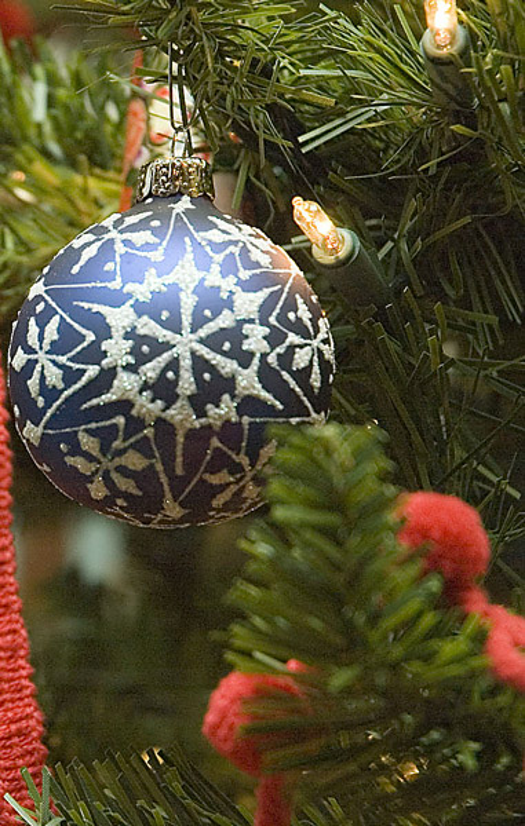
The image puts the wire hook at (x=182, y=103) at a depth of 313 mm.
The camera is separated from the clear light bulb at (x=317, y=226) by 316 mm.
The distance from the camera to the ornament metal cap at (x=175, y=178) is 323 mm.
The distance between the camera and the string light bulb at (x=341, y=256) comes out to 317 mm.
The camera depth at the blue christmas ornament at (x=167, y=359) is 294 mm.
Between the wire hook at (x=182, y=103) and pixel (x=46, y=454), the distance is 76 mm.
Of the two, pixel (x=361, y=466) and pixel (x=46, y=454), the farther is pixel (x=46, y=454).
